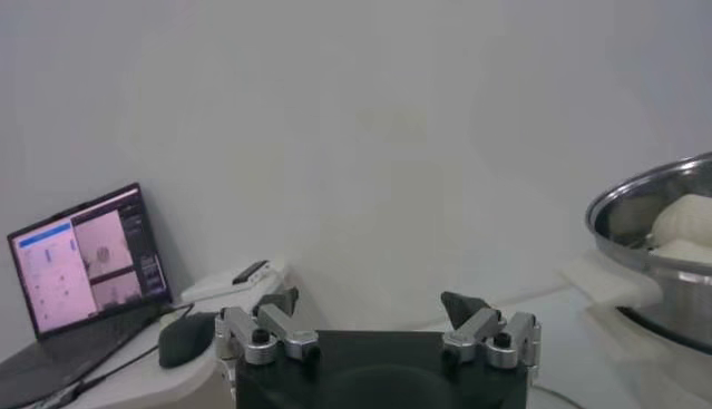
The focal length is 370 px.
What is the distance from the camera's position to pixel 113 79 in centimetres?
69.8

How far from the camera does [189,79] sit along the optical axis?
67.5cm

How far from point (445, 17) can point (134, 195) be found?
2.173 ft

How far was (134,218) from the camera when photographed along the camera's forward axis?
72.7 centimetres

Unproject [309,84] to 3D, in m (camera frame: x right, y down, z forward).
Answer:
(-0.082, -0.211, 0.643)

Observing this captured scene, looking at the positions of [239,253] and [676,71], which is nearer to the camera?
[676,71]

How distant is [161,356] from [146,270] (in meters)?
0.335

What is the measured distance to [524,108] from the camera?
597 millimetres

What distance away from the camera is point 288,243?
713 mm

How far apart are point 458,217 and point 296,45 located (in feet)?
1.354

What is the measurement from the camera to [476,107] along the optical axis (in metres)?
0.609

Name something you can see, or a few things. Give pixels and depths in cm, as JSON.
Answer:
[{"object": "laptop", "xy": [84, 268], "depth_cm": 75.7}]

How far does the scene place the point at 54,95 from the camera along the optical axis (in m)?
0.725

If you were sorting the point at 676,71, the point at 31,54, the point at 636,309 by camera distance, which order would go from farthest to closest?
1. the point at 31,54
2. the point at 676,71
3. the point at 636,309

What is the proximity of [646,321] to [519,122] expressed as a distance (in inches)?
14.96

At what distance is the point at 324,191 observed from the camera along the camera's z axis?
680mm

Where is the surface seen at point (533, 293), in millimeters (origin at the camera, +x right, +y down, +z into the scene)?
(321, 161, 658)

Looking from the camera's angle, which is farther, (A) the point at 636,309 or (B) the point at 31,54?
(B) the point at 31,54
